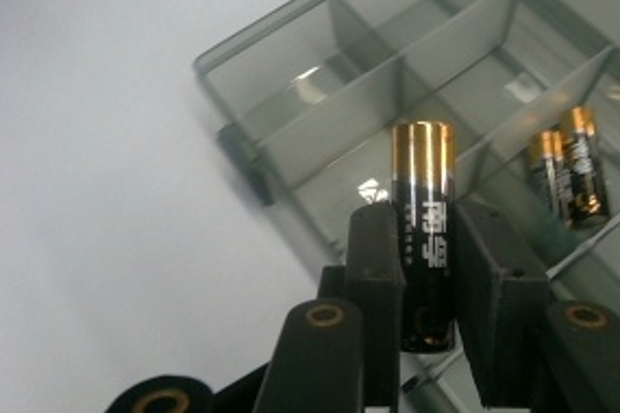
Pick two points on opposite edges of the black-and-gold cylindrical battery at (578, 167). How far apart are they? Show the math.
Actual span: about 1.3 cm
Endpoints: (566, 169), (600, 165)
Span in the image = sqrt((600 - 566)^2 + (169 - 165)^2) = 34 px
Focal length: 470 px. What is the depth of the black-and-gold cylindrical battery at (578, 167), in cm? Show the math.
Distance from the camera = focal length * actual span / span in the image = 470 * 1.3 / 34 = 18.0 cm
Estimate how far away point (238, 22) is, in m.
0.24
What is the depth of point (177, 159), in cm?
21.5
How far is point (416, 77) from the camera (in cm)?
17.6
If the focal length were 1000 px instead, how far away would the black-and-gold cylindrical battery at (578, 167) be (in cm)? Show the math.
Distance from the camera = focal length * actual span / span in the image = 1000 * 1.3 / 34 = 38.2 cm
